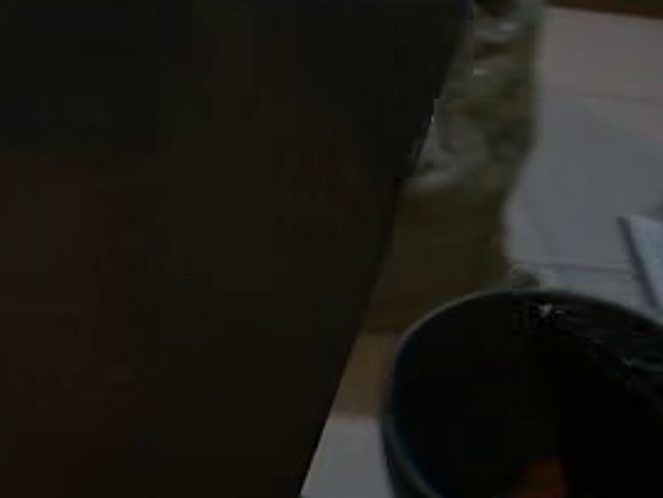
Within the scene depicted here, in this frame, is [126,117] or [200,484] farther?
[200,484]

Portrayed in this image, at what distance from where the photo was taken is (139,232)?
0.306 ft

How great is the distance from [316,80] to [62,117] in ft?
0.074

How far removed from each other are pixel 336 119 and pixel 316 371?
3.1cm

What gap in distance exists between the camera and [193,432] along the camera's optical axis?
4.37 inches

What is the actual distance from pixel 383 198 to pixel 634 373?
0.027 m

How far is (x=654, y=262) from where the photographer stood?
1.407 m

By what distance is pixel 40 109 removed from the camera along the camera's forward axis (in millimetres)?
83

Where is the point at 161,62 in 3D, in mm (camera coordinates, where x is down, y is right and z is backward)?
(-16, -15, -83)

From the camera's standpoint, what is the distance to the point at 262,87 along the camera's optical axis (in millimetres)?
86

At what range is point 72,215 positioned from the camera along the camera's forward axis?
0.298 ft

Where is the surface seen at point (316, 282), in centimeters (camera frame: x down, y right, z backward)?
(0.3, -0.2, -10.1)

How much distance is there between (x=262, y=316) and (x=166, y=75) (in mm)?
30

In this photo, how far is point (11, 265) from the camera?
0.305 ft

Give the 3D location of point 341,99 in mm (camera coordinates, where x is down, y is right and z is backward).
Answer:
(-13, 1, -89)

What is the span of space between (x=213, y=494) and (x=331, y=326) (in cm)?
2.9

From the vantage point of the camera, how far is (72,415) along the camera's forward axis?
0.349ft

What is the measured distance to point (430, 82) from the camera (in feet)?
0.297
